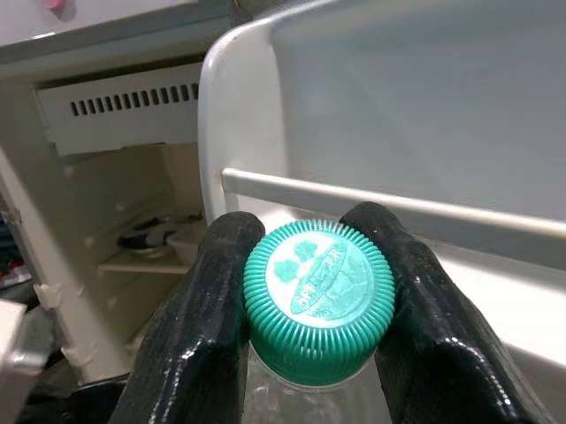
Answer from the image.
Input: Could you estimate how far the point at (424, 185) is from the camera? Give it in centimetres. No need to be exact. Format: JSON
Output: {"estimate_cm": 19}
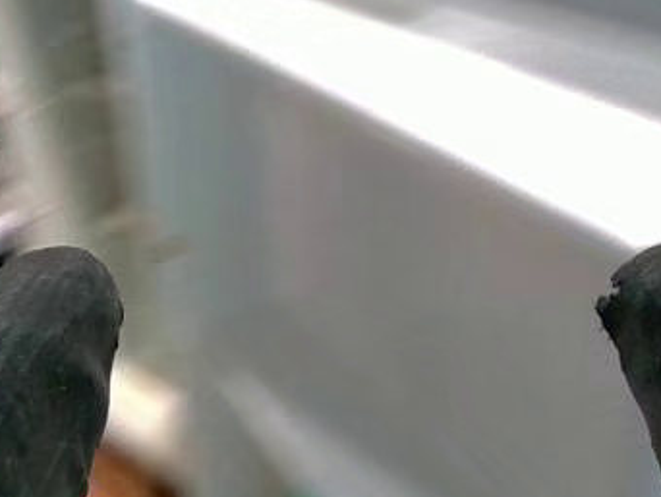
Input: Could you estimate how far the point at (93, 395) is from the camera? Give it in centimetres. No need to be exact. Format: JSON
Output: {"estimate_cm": 9}
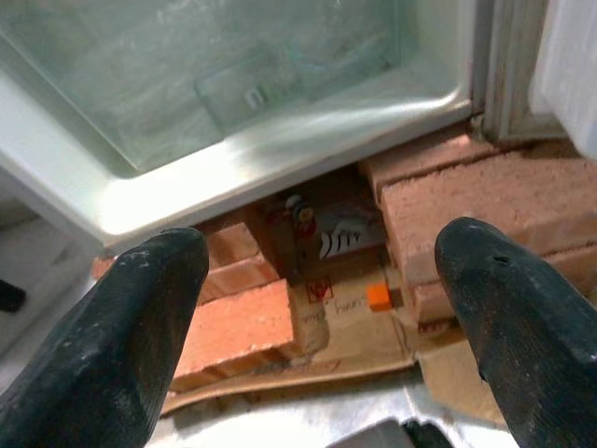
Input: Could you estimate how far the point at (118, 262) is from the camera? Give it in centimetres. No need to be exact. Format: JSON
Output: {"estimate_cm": 7}
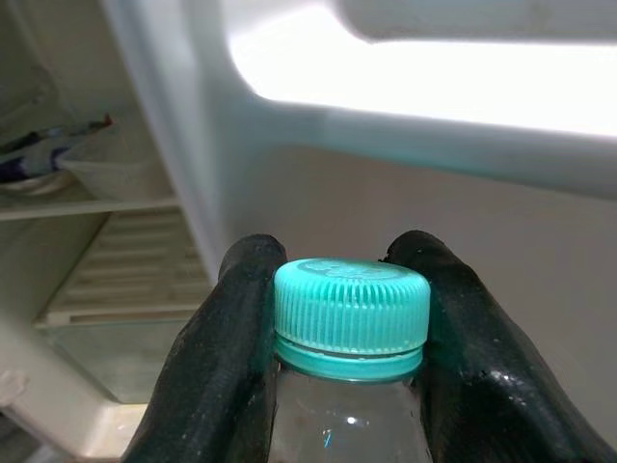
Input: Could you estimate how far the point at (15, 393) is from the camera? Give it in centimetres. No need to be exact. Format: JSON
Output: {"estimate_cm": 49}
